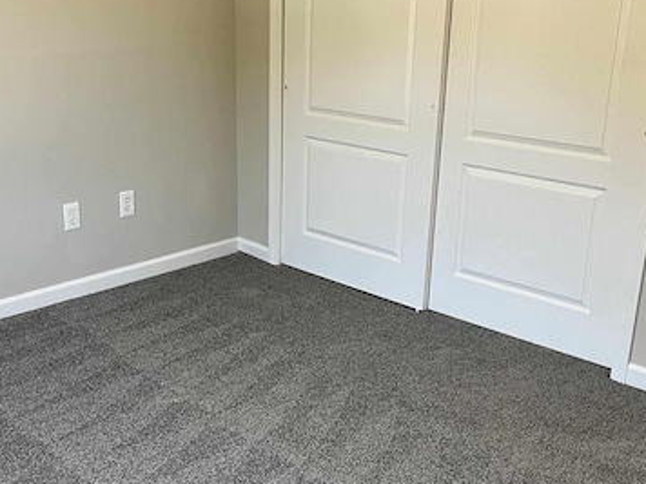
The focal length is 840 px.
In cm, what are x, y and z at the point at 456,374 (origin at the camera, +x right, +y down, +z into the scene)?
(46, 46, 298)

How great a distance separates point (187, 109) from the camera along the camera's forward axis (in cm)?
372

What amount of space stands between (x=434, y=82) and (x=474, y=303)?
2.85 ft

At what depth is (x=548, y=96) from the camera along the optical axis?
9.76 ft

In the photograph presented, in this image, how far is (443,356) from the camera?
3.11 m

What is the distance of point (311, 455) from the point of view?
95.9 inches

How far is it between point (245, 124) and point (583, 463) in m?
2.16

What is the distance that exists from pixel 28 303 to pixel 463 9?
203cm

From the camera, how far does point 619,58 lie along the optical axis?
2.78m

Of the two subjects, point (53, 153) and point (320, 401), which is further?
point (53, 153)

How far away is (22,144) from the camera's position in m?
3.18

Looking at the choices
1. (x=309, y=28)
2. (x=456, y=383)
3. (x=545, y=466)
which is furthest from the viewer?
(x=309, y=28)

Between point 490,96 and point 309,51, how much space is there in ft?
2.84

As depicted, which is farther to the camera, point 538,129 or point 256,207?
point 256,207

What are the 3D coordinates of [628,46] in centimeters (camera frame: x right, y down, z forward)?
(94, -61, 275)

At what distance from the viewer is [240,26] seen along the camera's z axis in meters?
3.81

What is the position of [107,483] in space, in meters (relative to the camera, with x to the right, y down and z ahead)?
(-0.59, 0.67, 2.26)

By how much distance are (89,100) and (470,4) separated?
4.94 feet

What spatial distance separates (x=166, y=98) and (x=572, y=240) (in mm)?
1765

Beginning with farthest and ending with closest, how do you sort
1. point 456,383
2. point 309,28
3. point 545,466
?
point 309,28 → point 456,383 → point 545,466

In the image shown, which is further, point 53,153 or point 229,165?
point 229,165

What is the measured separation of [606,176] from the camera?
2.89 metres

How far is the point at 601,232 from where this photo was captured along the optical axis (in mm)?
2947
